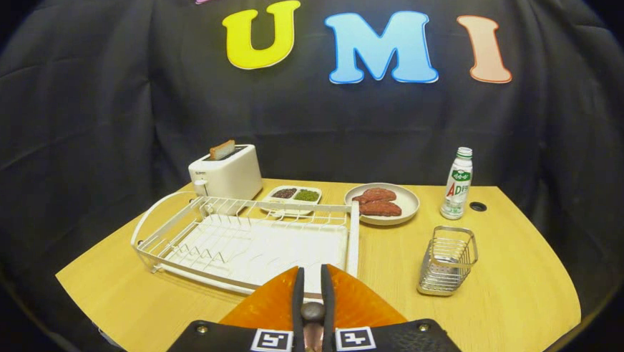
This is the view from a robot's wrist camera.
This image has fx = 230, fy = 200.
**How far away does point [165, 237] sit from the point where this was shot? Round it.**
Approximately 19 in.

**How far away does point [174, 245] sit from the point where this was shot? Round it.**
Approximately 18 in.

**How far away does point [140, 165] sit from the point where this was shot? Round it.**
Approximately 33 in.

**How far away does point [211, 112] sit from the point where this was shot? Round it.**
Approximately 32 in.

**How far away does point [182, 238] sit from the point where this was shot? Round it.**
Approximately 19 in.

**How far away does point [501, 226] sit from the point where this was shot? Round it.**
Approximately 17 in.

